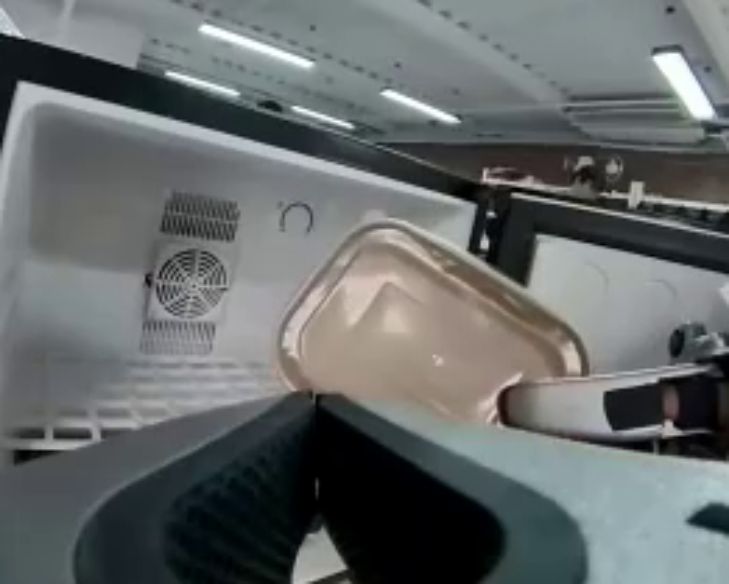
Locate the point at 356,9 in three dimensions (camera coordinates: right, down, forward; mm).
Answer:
(-14, -2312, 2982)

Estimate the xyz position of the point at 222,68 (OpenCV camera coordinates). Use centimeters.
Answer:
(-153.4, -241.0, 396.8)

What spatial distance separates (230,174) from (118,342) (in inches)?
8.88

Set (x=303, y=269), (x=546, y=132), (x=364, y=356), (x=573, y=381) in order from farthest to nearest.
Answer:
(x=546, y=132)
(x=303, y=269)
(x=364, y=356)
(x=573, y=381)

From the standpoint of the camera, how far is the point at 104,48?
11.539 feet

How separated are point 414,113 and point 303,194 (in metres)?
4.334

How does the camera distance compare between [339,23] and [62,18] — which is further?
[339,23]

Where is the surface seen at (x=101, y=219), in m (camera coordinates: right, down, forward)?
(-0.264, -0.064, 0.371)

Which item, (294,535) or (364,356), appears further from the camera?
(364,356)

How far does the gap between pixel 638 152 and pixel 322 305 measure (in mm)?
4890

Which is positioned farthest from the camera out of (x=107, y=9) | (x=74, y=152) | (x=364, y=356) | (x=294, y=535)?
(x=107, y=9)

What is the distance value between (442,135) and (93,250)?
4.669 metres

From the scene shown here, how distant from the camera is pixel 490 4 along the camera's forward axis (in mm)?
2627

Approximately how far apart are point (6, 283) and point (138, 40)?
4.940m

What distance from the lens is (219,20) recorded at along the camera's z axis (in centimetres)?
343.5

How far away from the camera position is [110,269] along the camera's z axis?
0.393 meters

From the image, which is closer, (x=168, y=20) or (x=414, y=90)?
(x=168, y=20)

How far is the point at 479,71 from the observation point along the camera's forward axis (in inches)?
143.42

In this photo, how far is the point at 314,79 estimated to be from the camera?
4010 millimetres

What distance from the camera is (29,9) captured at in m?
2.849

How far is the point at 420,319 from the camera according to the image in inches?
9.88

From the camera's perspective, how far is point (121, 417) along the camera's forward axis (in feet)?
1.076

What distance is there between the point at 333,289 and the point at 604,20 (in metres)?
3.378
